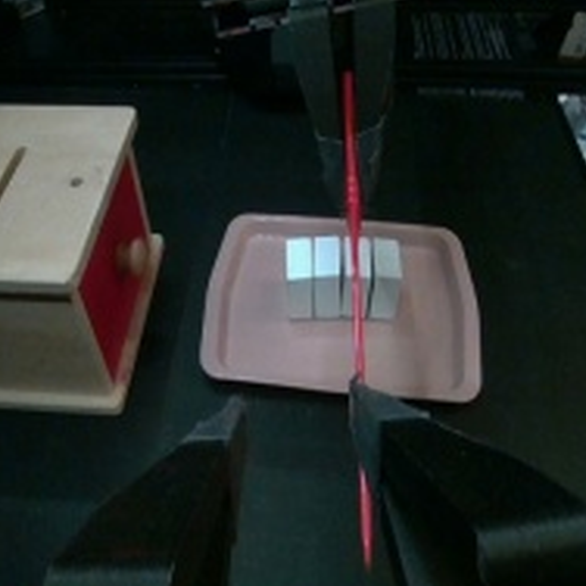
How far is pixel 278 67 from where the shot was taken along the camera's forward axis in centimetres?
61.4

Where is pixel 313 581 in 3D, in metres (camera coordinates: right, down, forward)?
(0.013, 0.141, 0.309)

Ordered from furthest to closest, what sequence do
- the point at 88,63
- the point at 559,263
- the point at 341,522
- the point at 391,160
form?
the point at 88,63, the point at 391,160, the point at 559,263, the point at 341,522

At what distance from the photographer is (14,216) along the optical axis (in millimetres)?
329

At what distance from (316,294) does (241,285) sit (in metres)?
0.077

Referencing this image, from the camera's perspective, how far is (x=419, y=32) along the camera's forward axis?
0.756 meters

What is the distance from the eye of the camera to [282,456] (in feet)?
1.175

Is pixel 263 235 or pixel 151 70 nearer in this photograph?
pixel 263 235

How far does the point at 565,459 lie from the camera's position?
0.352 m

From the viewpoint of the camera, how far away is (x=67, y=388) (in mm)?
365

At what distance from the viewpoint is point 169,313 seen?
0.433 m

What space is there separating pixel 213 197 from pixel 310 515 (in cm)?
28.4

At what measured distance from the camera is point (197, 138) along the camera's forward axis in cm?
58.0

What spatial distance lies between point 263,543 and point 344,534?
0.055 m

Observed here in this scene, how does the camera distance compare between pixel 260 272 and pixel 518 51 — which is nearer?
pixel 260 272

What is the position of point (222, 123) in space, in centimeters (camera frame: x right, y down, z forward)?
(-8.4, -15.2, 59.6)

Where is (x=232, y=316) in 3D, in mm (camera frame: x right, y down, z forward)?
(-53, 16, 426)

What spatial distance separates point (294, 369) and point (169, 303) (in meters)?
0.126

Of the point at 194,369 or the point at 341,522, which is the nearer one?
the point at 341,522

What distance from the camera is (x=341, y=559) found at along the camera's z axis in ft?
1.038

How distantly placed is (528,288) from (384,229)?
0.137 metres

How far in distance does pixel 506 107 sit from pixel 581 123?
0.428 meters

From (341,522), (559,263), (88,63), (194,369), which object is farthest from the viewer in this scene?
(88,63)
